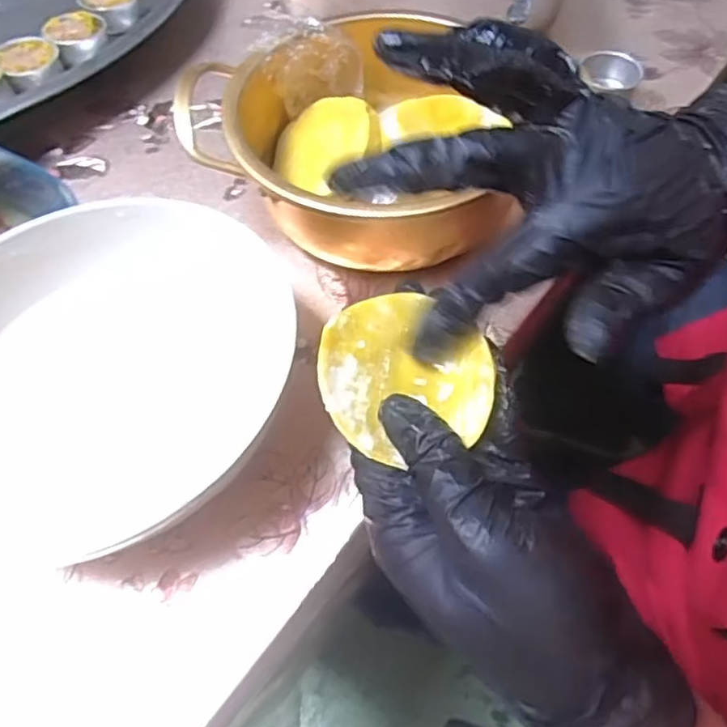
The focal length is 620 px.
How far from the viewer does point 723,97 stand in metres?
0.24

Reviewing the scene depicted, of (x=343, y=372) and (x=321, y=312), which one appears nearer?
(x=343, y=372)

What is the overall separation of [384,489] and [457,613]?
4.7 centimetres

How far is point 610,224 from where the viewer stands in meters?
0.21

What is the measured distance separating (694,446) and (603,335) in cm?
28.1

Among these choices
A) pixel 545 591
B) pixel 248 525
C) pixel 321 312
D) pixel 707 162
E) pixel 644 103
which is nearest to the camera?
pixel 545 591

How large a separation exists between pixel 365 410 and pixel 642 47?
402 millimetres

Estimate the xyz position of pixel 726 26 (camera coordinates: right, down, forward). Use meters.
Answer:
(0.304, -0.281, 0.458)

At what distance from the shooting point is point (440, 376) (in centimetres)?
25.0

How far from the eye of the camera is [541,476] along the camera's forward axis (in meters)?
0.50

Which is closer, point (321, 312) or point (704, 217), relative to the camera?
point (704, 217)

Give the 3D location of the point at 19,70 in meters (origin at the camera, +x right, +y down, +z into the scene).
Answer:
(-0.235, -0.205, 0.433)

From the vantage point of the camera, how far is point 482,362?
0.783 feet

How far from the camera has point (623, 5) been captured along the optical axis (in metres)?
0.48

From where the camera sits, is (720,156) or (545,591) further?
(720,156)

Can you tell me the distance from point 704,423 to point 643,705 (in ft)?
0.88

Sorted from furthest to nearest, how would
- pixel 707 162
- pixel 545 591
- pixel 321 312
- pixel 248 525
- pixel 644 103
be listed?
pixel 644 103 → pixel 321 312 → pixel 248 525 → pixel 707 162 → pixel 545 591

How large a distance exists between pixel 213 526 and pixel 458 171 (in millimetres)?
185

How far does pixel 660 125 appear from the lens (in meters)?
0.22

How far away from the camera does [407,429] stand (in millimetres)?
230

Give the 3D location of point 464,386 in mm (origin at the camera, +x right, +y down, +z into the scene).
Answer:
(41, 7, 245)

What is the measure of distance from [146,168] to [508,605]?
0.34 meters

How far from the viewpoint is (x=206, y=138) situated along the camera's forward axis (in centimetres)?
42.2
